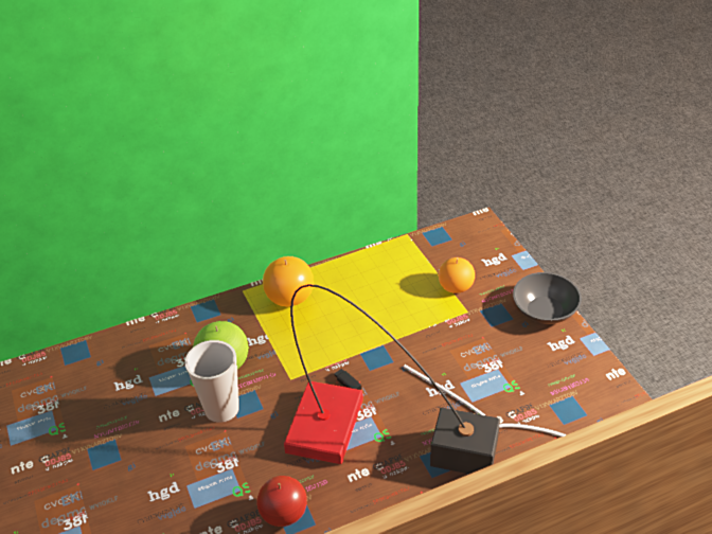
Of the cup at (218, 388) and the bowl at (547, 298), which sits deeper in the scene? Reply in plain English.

Comparing the bowl at (547, 298) and the cup at (218, 388), the more distant object is the bowl.

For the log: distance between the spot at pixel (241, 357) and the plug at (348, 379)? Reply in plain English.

Measured point to point, the spot at pixel (241, 357) and the plug at (348, 379) are 0.16 metres apart.

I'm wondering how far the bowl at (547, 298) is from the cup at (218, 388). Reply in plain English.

The straight-line distance between the cup at (218, 388) and the bowl at (547, 298) is 0.56 metres.

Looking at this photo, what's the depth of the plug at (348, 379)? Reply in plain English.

The camera's distance to the plug at (348, 379) comes out to 1.39 metres.

